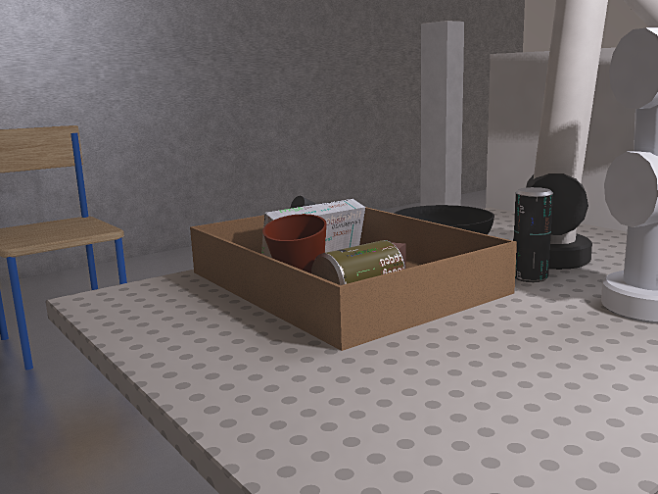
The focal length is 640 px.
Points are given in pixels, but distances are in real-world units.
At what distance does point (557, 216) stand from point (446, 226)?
0.175 m

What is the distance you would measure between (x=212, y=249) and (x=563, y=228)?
0.537 meters

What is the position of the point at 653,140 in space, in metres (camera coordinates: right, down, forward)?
(0.383, -0.126, 0.734)

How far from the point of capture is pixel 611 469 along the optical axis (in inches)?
18.98

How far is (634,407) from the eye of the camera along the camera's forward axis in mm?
569

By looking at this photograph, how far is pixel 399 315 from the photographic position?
2.498 ft

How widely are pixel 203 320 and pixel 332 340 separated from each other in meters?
0.193

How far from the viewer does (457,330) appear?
76.1 cm

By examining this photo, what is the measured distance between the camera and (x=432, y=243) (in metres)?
0.999

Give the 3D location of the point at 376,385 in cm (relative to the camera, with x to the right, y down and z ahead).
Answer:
(4.7, 13.8, 63.4)

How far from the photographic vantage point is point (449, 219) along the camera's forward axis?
1.183 metres

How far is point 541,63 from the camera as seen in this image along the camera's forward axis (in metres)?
1.293

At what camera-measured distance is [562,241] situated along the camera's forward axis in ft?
3.271

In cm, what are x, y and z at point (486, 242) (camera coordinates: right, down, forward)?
(22.5, -0.6, 90.5)

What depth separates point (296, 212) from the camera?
1019 millimetres
